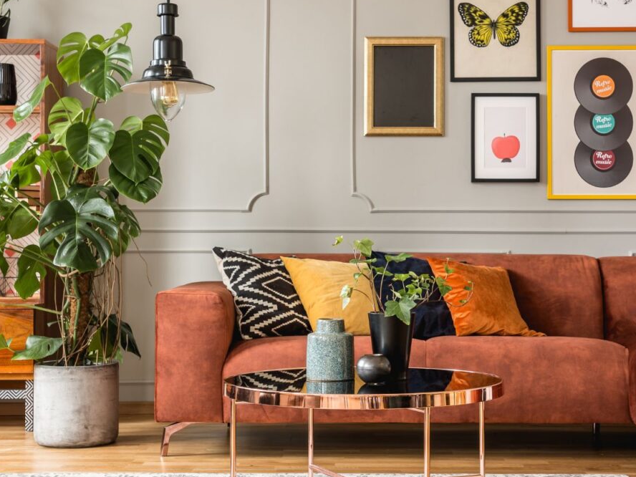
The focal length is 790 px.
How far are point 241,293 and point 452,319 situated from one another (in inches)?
34.6

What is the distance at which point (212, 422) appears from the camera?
9.90 ft

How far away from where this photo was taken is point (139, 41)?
4199 millimetres

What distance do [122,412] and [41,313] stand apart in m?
0.62

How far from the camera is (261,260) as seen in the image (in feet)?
11.5

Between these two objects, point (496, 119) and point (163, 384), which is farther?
point (496, 119)

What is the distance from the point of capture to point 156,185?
3.32m

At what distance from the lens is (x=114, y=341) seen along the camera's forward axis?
3.49 meters

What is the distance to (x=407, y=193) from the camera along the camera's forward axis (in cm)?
405

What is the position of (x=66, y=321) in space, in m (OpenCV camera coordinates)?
(-1.07, 0.35, 3.46)

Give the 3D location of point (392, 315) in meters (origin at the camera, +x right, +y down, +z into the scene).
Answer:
(0.20, 0.21, 2.15)

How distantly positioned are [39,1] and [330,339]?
2999 mm

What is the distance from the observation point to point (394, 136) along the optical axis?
406cm

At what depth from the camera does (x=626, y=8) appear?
397 cm

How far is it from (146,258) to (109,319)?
69 centimetres

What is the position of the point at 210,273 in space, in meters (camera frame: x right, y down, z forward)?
(-0.56, 0.18, 4.15)

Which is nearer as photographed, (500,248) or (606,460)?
(606,460)

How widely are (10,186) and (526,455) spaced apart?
2354mm

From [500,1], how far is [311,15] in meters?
0.99

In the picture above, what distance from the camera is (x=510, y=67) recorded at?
401 cm

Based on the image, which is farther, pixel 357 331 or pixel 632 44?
pixel 632 44
